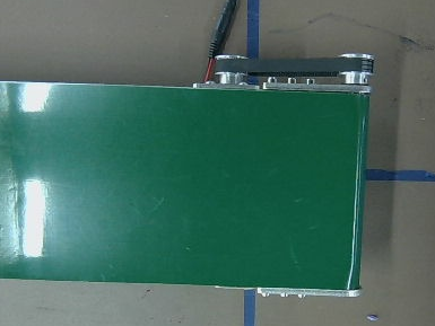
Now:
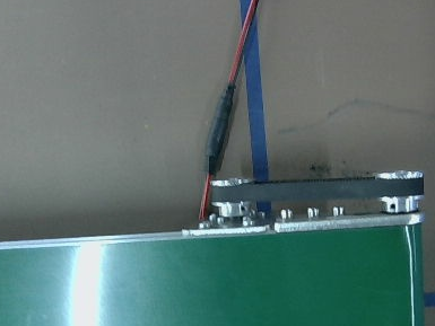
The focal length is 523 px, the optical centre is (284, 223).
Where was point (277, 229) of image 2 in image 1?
[264, 87]
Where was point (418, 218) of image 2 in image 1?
[368, 89]
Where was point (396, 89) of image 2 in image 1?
[361, 8]
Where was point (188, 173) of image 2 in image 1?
[196, 57]
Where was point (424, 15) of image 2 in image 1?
out of view
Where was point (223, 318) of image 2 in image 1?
[218, 153]
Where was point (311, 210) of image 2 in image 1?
[290, 79]
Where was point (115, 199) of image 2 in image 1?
[136, 72]
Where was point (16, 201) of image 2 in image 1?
[55, 66]
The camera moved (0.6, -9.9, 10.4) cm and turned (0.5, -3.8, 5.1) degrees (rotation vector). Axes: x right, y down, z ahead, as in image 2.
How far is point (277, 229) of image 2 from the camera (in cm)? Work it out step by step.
In image 1: (264, 87)
Lens distortion: small
Without the rotation = (264, 87) rotated by (-0.5, 3.8, -5.1) degrees = (287, 93)
Shift in y = 93 - 229 = -136 px
Pixels from centre = 93 - 223 = -130 px
Depth = (focal length * move down - pixels from centre * move ahead) / shift = (523 * (-9.9) - (-130) * 10.4) / (-136) = (-5177.7 - (-1352)) / (-136) = -3825.7 / (-136) = 28.1 cm
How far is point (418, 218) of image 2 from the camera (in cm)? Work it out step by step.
In image 1: (368, 89)
Lens distortion: small
Without the rotation = (368, 89) rotated by (-0.5, 3.8, -5.1) degrees = (391, 84)
Shift in y = 84 - 218 = -134 px
Pixels from centre = 84 - 223 = -139 px
Depth = (focal length * move down - pixels from centre * move ahead) / shift = (523 * (-9.9) - (-139) * 10.4) / (-134) = (-5177.7 - (-1445.6)) / (-134) = -3732.1 / (-134) = 27.9 cm
